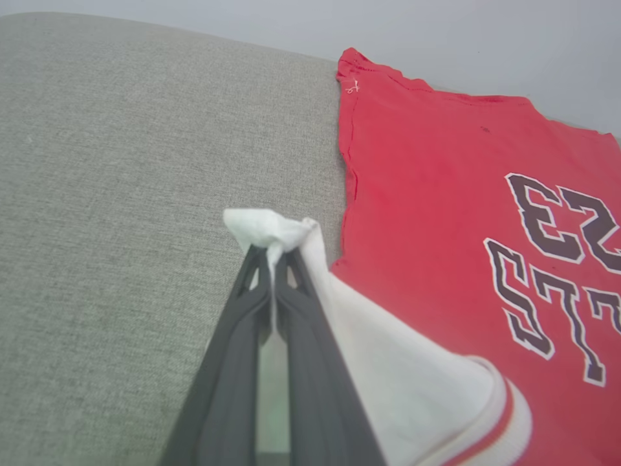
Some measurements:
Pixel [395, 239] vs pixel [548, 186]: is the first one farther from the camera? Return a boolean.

False

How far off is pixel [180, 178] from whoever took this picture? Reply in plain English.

Close to 18.1 cm.

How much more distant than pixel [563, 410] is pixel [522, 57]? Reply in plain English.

My estimate is 36.5 cm.

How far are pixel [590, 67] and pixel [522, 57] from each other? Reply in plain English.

Looks like 12.1 cm.

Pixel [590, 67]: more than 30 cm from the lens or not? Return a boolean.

True

